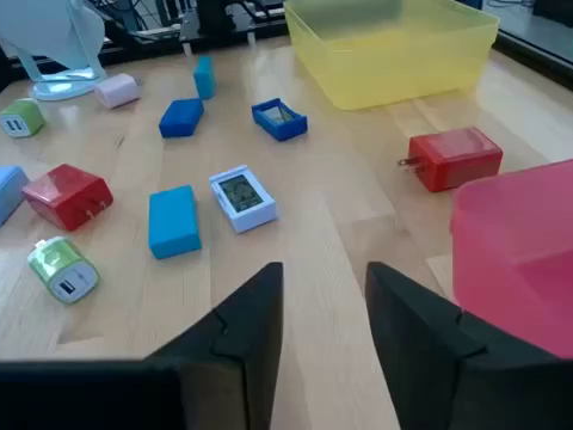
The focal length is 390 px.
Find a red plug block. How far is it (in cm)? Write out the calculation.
Position in the image: (68, 195)
Edges: (39, 214), (96, 177)
Size in the image = √((96 - 39)² + (214 - 177)²) = 68 px
Real size ≈ 5.5 cm
Depth = focal length × real size / size in the image = 390 × 5.5 / 68 = 31.5 cm
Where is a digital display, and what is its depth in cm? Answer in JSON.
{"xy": [238, 189], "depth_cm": 30.9}
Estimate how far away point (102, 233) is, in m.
0.311
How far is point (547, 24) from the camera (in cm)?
291.3
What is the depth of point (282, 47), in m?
0.609
